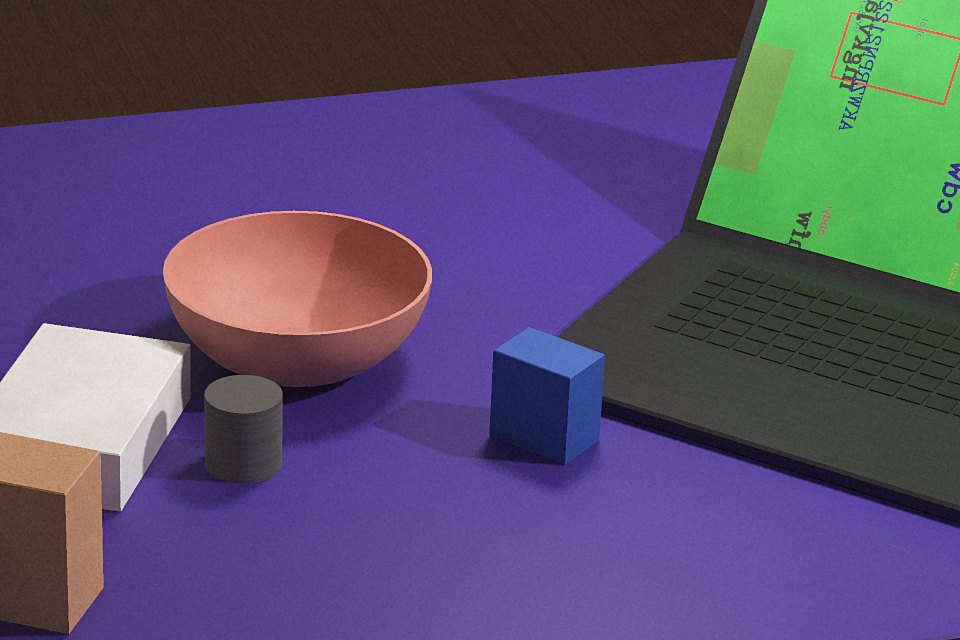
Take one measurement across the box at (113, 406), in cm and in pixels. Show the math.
Real span: about 10.5 cm
Edge pixels: (23, 351), (165, 438)
Span in pixels = sqrt((165 - 23)^2 + (438 - 351)^2) = 167 px
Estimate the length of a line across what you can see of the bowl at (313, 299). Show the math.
Real span: about 16.1 cm
Edge pixels: (168, 299), (427, 299)
Span in pixels = 427 - 168 = 259 px
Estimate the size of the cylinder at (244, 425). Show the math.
Real span: about 6.5 cm
Edge pixels: (244, 375), (244, 482)
Span in pixels = 482 - 375 = 107 px
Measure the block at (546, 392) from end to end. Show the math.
Real span: about 7.4 cm
Edge pixels: (542, 456), (550, 335)
Span in pixels = sqrt((550 - 542)^2 + (456 - 335)^2) = 121 px
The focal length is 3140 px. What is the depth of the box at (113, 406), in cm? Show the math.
Distance from the camera = focal length * real span / span in pixels = 3140 * 10.5 / 167 = 197.4 cm
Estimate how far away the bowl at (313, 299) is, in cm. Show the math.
Distance from the camera = focal length * real span / span in pixels = 3140 * 16.1 / 259 = 195.2 cm
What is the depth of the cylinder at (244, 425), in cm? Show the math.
Distance from the camera = focal length * real span / span in pixels = 3140 * 6.5 / 107 = 190.7 cm
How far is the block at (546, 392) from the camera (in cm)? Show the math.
Distance from the camera = focal length * real span / span in pixels = 3140 * 7.4 / 121 = 192.0 cm
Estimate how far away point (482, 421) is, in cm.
195.7
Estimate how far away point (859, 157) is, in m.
2.136
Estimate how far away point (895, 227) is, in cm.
211.7
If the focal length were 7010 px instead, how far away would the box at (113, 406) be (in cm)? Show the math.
Distance from the camera = focal length * real span / span in pixels = 7010 * 10.5 / 167 = 440.7 cm
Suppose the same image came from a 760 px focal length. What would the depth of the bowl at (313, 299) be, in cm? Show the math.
Distance from the camera = focal length * real span / span in pixels = 760 * 16.1 / 259 = 47.2 cm
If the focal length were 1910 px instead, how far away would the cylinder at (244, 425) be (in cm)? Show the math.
Distance from the camera = focal length * real span / span in pixels = 1910 * 6.5 / 107 = 116.0 cm
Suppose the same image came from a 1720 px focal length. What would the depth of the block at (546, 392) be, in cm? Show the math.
Distance from the camera = focal length * real span / span in pixels = 1720 * 7.4 / 121 = 105.2 cm
